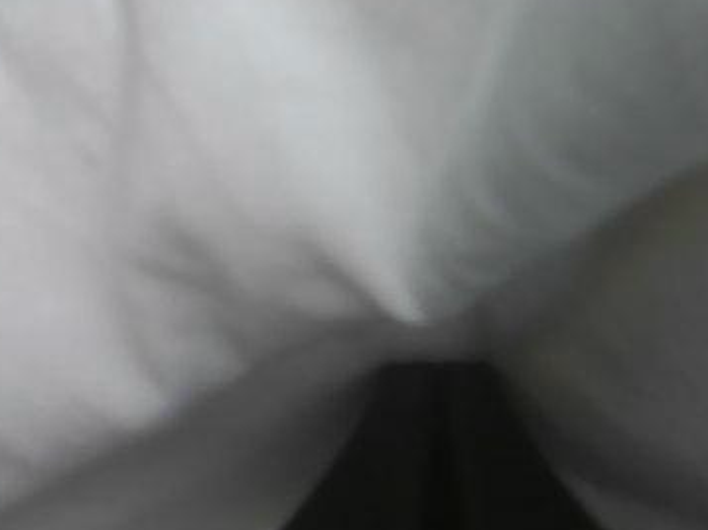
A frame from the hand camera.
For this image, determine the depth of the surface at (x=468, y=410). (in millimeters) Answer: 103 millimeters
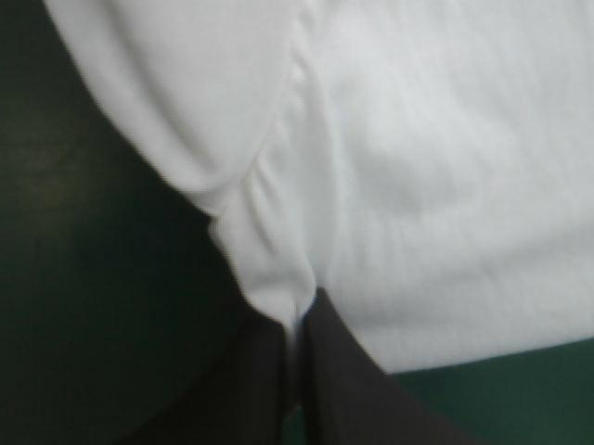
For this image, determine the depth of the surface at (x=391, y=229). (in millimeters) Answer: 112 millimeters
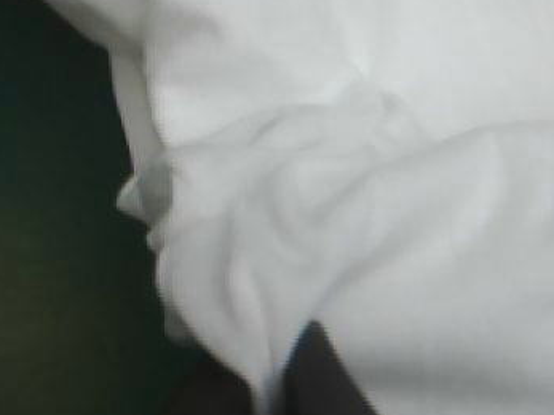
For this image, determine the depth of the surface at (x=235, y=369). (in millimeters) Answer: 99 millimeters
